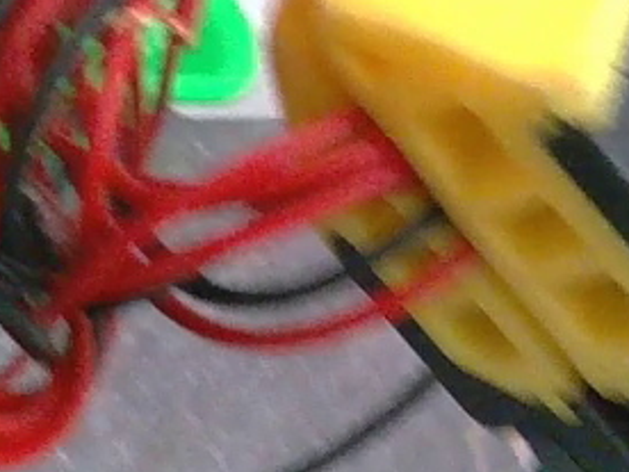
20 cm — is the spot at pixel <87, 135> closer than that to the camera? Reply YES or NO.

YES.

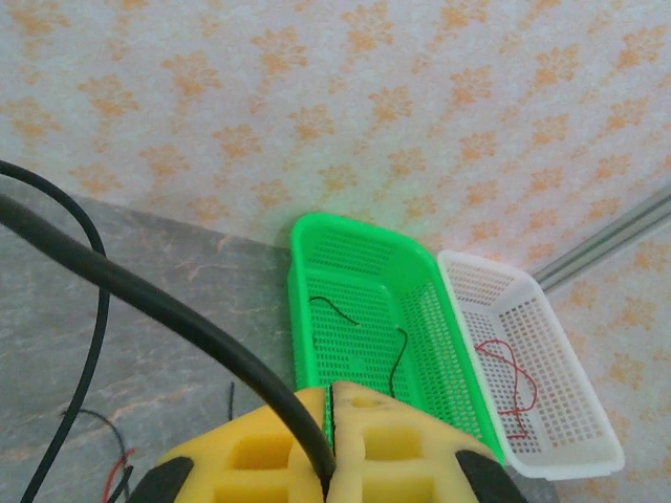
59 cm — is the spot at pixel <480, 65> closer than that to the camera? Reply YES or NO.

YES.

